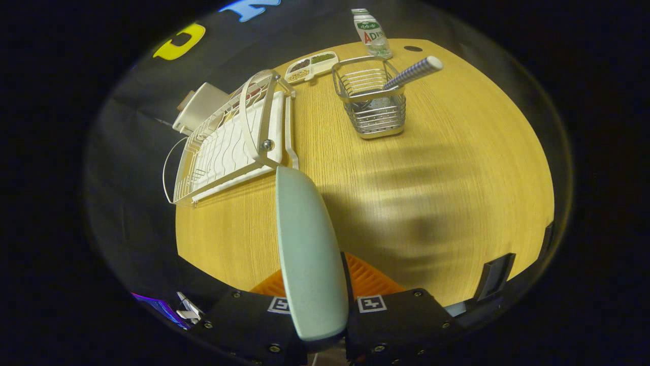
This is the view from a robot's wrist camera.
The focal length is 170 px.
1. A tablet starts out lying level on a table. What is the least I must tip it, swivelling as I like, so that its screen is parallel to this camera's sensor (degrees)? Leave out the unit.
31
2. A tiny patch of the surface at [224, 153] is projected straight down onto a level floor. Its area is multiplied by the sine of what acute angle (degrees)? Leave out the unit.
85
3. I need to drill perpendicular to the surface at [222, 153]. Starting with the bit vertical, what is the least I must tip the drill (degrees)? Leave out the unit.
5
